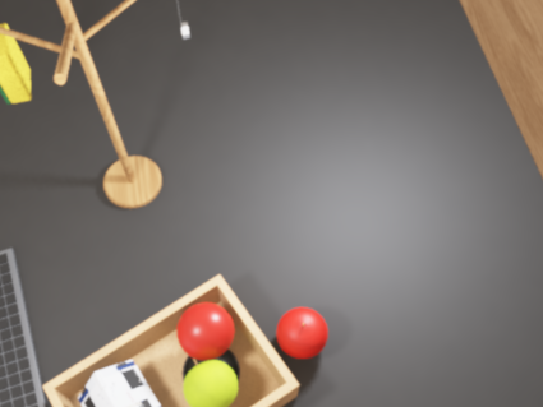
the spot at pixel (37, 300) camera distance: 970mm
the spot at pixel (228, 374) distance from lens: 831mm
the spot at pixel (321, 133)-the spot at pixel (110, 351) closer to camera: the spot at pixel (110, 351)
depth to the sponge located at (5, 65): 811mm
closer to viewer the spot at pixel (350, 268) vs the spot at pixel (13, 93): the spot at pixel (13, 93)
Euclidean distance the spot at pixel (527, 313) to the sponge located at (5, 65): 836mm
